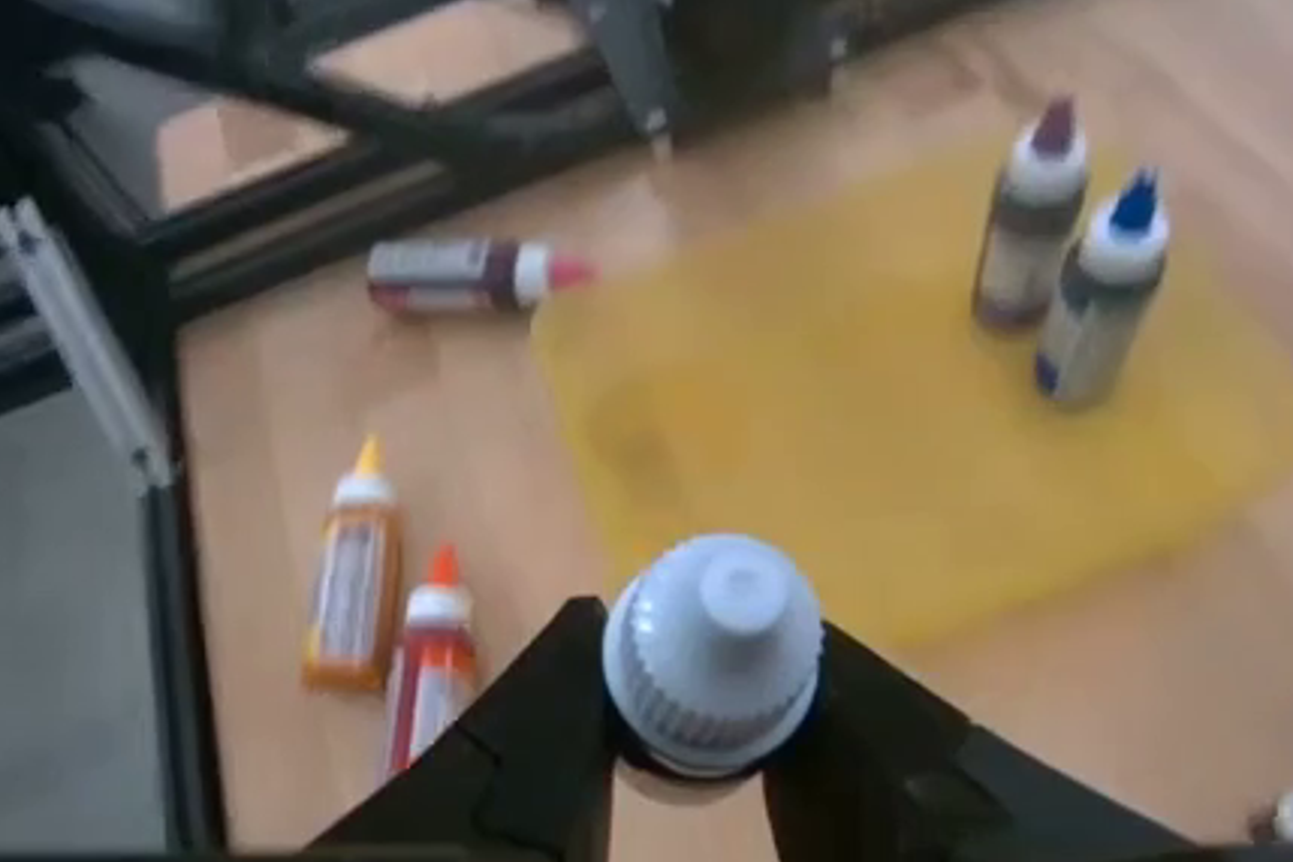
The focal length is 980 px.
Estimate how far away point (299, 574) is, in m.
0.472
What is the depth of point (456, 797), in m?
0.063
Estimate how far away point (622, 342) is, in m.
0.485
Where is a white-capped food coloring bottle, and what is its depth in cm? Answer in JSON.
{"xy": [712, 658], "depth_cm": 7.3}
